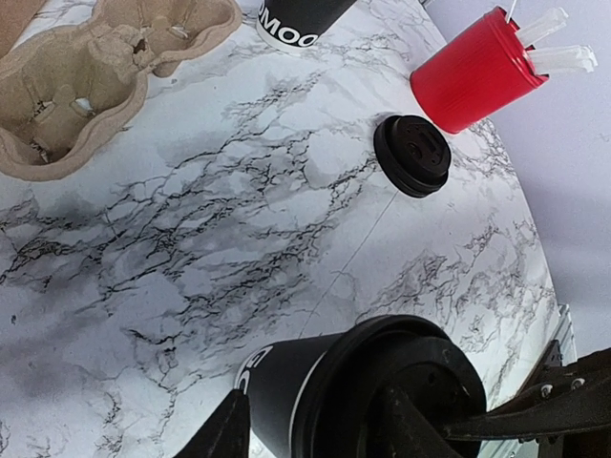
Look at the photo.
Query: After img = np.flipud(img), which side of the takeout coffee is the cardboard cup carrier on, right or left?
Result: Left.
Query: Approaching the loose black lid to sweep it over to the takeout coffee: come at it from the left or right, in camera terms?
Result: Right.
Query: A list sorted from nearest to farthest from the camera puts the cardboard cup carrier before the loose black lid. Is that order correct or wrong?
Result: Correct.
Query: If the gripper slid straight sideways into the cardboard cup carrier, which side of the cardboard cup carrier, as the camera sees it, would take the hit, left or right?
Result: Right.
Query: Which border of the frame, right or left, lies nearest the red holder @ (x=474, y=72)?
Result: Right.
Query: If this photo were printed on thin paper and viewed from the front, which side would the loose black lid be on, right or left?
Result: Right.
